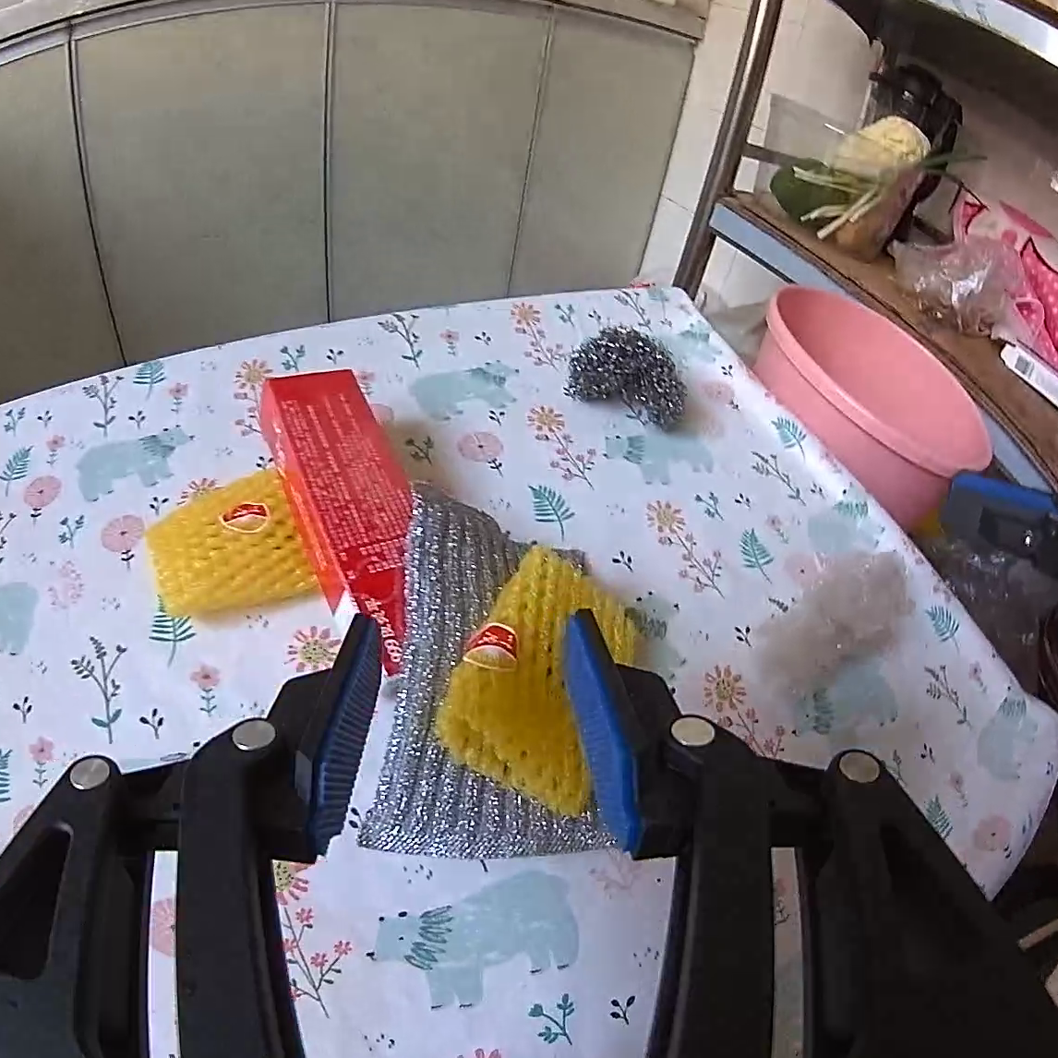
From the camera's own point of view, is the scourer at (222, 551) toward its left or right?
Answer: left
Where would you grab the scourer, its left or right side, to pull it out toward the nearest side edge of the image?
Answer: left
